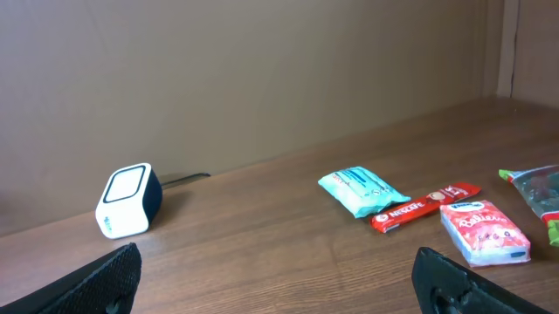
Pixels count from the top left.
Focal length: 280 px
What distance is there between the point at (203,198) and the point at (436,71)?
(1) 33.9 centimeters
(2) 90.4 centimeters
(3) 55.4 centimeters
3

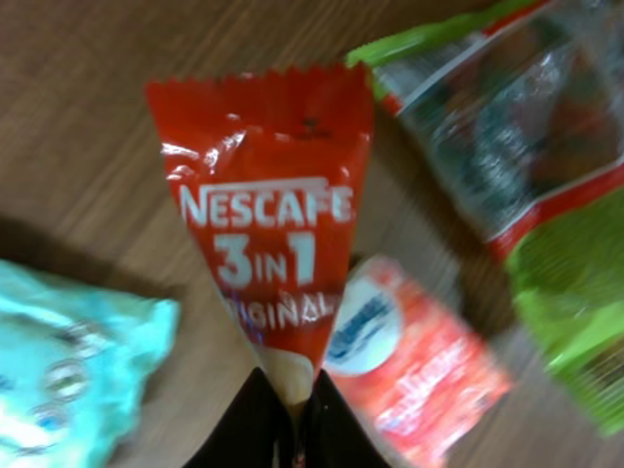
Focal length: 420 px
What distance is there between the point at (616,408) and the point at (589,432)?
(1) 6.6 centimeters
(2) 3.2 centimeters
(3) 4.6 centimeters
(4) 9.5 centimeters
1

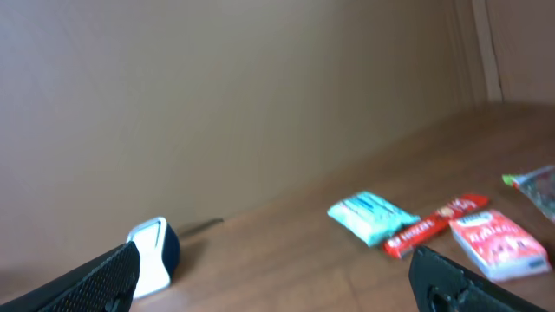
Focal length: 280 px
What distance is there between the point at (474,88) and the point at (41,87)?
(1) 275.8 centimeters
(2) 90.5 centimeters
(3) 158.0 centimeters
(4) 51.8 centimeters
2

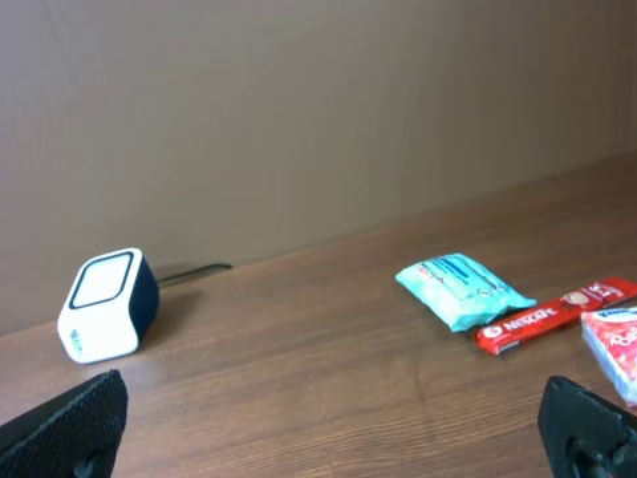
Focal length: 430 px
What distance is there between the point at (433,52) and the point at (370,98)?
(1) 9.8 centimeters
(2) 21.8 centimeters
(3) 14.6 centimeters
1

